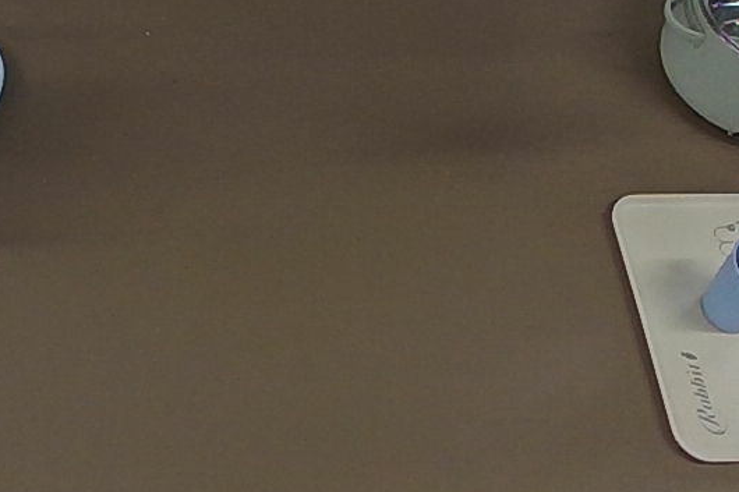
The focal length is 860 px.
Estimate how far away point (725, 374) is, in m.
0.901
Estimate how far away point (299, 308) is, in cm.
94.2
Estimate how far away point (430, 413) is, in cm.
87.9
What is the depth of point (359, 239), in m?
0.995
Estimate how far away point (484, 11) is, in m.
1.211
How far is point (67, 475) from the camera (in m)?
0.837
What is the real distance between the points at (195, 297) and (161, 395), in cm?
11.3
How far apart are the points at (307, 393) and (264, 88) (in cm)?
40.8
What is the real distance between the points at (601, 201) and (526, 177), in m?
0.091
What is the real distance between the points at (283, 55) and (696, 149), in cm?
54.0
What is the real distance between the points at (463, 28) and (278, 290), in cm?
47.9
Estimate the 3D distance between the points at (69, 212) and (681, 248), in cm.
71.3
